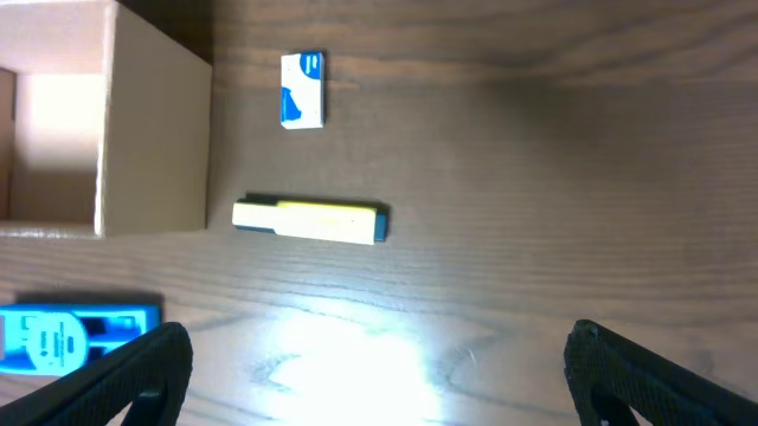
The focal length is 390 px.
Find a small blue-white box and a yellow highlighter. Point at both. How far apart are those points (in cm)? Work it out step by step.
Small blue-white box: pixel (304, 90), depth: about 28.1 cm
Yellow highlighter: pixel (310, 221), depth: about 28.3 cm
Difference across the image: about 9.7 cm
Depth difference = 28.3 - 28.1 = 0.2 cm
Distance = sqrt(difference across the image^2 + depth difference^2) = sqrt(9.7^2 + 0.2^2) = 9.7 cm
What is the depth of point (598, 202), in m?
0.265
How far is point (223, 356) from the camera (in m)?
0.307
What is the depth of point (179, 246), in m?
0.312
